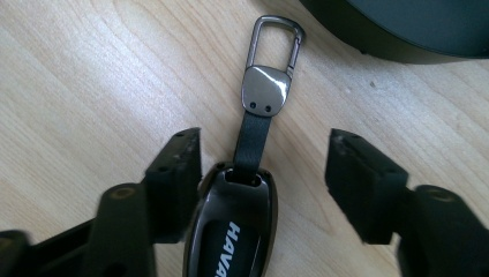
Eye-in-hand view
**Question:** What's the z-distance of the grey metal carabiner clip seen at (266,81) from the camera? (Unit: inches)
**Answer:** 4.2 inches

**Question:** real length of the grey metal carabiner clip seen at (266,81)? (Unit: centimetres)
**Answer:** 4.3 centimetres

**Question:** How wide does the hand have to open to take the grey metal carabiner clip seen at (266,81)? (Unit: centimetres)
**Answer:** 2.1 centimetres

